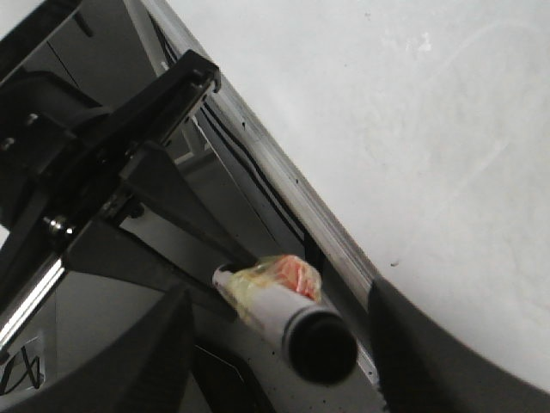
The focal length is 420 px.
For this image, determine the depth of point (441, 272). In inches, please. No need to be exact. about 8 inches
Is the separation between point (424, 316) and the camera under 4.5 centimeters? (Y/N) N
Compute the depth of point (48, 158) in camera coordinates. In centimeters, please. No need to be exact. about 16 centimeters
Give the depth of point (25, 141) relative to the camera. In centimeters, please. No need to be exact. about 16 centimeters
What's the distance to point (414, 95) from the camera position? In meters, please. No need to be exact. about 0.21 meters
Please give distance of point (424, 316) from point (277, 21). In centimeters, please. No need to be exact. about 23 centimeters
